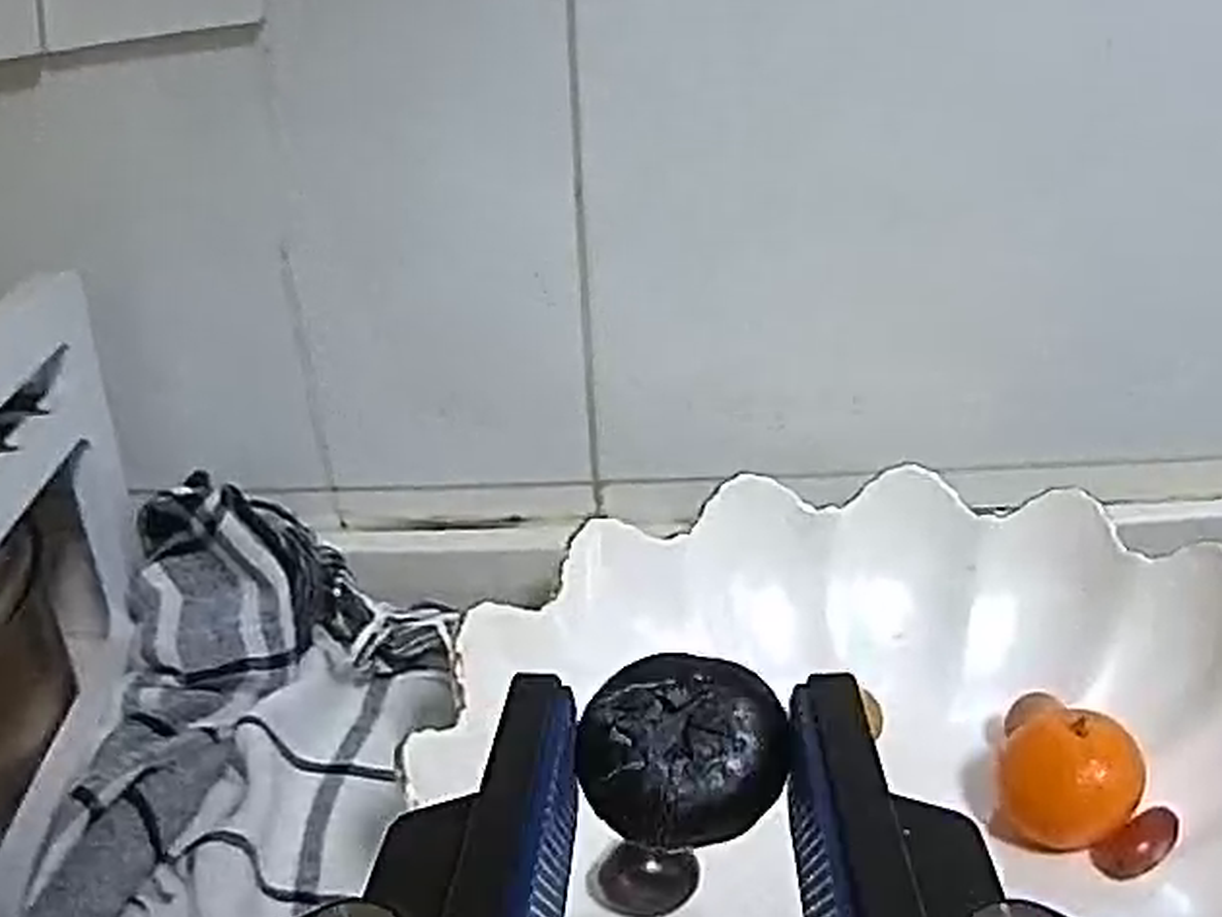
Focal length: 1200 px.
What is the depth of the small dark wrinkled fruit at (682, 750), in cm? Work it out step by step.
True size: about 2.0 cm
Endpoints: (682, 653), (682, 846)
Size in pixels = 846 - 653 = 193 px
Distance = focal length * true size / size in pixels = 1200 * 2.0 / 193 = 12.4 cm
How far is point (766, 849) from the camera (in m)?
0.351
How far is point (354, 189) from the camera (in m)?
0.410
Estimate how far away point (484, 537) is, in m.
0.461
